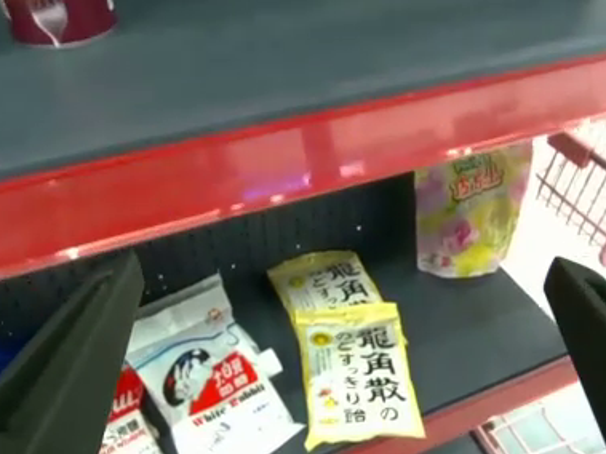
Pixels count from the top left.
(1) Would you mind estimating how wide the yellow packet seen at 360,390 is, in inches? Number only.
Solution: 4.8
(2) Estimate how far from the lens the maroon can seen at 50,23 is. Give it in inches. Number only.
Solution: 12.1
(3) How far does the yellow packet seen at 360,390 lie from the point of view of this shot, in inches? Number only.
Solution: 23.4
